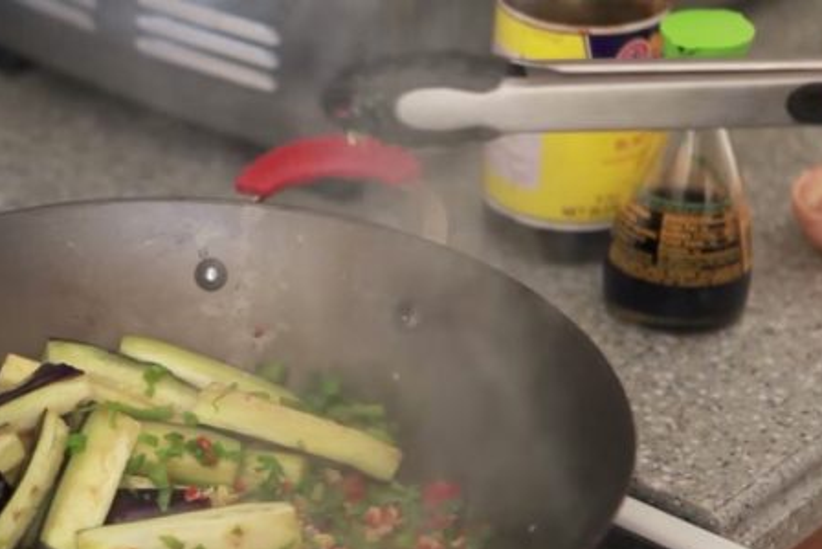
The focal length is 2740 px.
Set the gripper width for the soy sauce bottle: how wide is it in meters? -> Around 0.051 m.
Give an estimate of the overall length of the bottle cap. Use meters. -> Around 0.038 m.
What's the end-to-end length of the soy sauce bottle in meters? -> Around 0.134 m.
